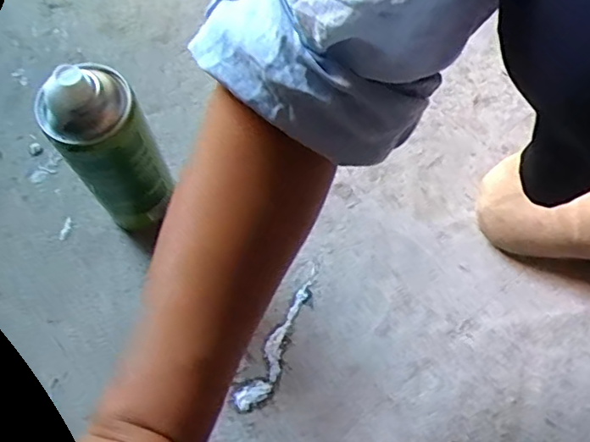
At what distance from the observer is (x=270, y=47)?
255 mm

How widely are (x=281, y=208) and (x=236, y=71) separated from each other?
0.237ft

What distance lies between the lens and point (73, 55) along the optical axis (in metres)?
0.570

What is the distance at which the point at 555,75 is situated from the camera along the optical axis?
188 millimetres

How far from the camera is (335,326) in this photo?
465 millimetres

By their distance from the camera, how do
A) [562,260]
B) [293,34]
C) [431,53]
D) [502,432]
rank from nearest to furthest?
[431,53] < [293,34] < [502,432] < [562,260]

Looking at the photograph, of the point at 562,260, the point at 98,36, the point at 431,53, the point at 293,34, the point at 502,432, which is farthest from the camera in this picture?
the point at 98,36

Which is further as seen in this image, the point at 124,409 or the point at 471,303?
the point at 471,303

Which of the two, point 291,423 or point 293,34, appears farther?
point 291,423

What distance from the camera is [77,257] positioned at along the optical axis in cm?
49.2

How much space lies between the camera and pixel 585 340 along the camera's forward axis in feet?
1.509

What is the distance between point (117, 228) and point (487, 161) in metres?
0.353

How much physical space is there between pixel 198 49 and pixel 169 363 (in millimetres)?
154

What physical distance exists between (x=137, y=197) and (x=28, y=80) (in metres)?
0.218

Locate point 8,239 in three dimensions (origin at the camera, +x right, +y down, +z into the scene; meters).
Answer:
(-0.258, 0.016, 0.497)

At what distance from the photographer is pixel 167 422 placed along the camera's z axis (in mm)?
253

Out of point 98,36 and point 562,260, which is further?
point 98,36

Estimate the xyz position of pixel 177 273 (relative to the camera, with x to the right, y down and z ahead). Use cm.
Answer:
(-5.7, 2.5, 26.8)

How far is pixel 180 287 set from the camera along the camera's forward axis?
26.4cm

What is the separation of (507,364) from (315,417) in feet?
0.533

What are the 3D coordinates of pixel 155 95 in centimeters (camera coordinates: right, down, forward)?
(-13.8, -12.5, 54.8)

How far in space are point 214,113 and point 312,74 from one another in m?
0.056

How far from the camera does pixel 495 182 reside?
0.492m
